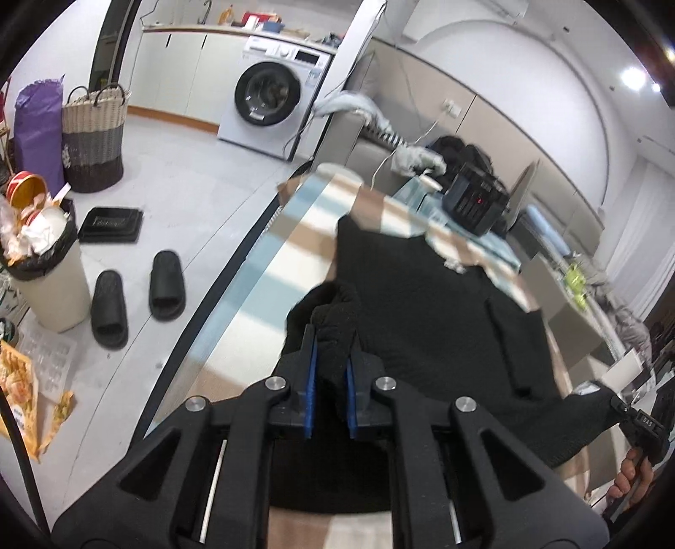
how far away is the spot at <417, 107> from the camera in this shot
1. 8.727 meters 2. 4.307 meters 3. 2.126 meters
3
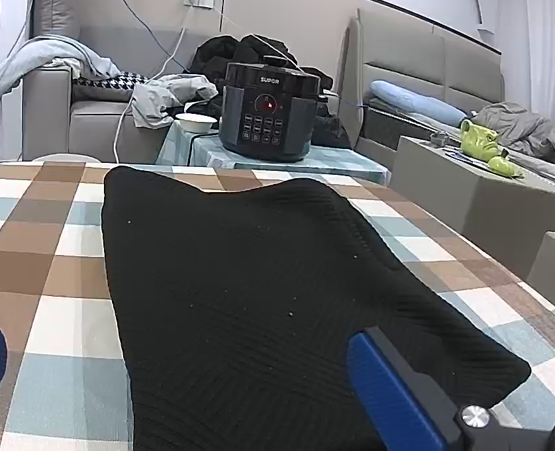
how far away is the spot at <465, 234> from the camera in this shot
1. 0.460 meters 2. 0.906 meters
2
